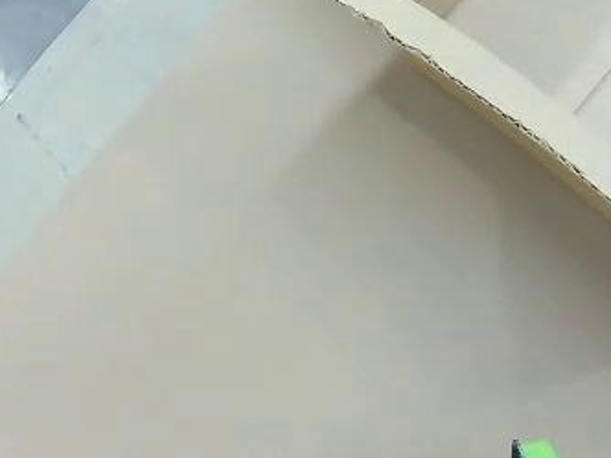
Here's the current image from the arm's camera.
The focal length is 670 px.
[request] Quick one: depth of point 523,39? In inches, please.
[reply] 19
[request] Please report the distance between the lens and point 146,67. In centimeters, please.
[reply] 163
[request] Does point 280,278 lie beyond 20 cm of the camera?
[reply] Yes
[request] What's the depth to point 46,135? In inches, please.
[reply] 66
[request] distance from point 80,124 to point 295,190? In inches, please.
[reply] 52
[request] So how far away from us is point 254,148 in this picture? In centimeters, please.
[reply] 52
